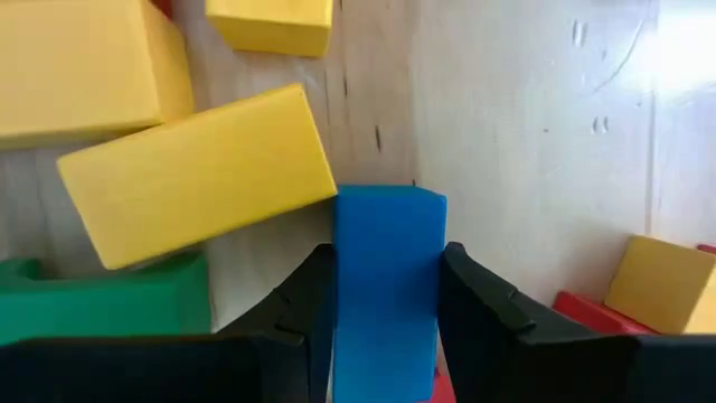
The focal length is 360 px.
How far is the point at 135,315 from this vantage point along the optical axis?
0.310 ft

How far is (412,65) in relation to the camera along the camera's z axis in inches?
4.66

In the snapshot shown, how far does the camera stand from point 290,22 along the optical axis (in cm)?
8.5

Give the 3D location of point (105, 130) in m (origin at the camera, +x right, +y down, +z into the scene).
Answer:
(-0.060, -0.017, 0.086)

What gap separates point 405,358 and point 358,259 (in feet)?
0.100

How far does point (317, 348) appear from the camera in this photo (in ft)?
0.209

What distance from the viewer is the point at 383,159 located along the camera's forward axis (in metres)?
0.121

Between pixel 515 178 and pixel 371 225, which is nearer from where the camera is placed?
pixel 371 225

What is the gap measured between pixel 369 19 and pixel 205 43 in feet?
0.169

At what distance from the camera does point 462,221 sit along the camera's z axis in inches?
5.05

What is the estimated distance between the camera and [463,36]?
0.119 meters

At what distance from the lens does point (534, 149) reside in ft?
0.419

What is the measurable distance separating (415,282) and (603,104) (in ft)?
0.322

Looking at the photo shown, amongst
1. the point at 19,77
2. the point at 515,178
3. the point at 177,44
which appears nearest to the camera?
the point at 19,77

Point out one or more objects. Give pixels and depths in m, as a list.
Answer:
- yellow block (197, 174): 0.089 m
- green block (106, 297): 0.092 m
- blue block (385, 284): 0.094 m

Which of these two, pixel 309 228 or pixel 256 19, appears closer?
pixel 256 19

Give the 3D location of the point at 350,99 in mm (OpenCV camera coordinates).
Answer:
(-2, -33, 118)

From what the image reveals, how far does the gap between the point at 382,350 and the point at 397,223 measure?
34 millimetres
